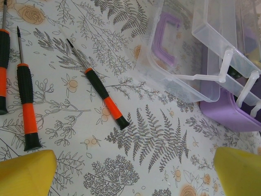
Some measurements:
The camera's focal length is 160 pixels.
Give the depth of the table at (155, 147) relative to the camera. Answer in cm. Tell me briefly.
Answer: I'd say 24.8 centimetres.
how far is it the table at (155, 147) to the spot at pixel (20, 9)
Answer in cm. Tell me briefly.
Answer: Around 26.3 centimetres.
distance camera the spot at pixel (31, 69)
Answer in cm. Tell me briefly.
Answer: Roughly 18.7 centimetres from the viewpoint.
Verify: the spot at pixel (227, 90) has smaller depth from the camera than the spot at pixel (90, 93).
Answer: No.
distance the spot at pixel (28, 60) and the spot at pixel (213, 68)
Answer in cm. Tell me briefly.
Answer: It comes to 25.0 centimetres.
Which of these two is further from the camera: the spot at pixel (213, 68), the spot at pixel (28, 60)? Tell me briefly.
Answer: That would be the spot at pixel (213, 68).
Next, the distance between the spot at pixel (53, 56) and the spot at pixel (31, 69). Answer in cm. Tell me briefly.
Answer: I'd say 3.2 centimetres.
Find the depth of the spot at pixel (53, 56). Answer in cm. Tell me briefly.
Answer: It's about 20.5 centimetres away.
